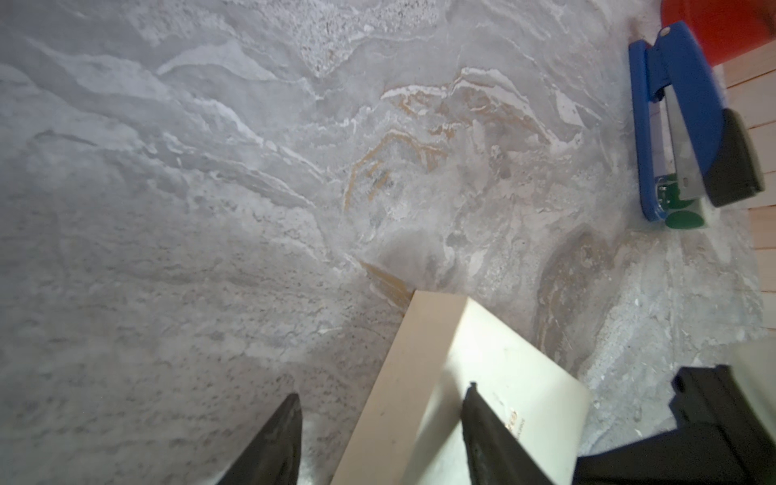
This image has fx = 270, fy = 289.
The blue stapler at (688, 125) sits 12.4in from the gripper's fingertips.
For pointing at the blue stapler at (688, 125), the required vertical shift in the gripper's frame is up.
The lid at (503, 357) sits 1.9in from the gripper's fingertips.
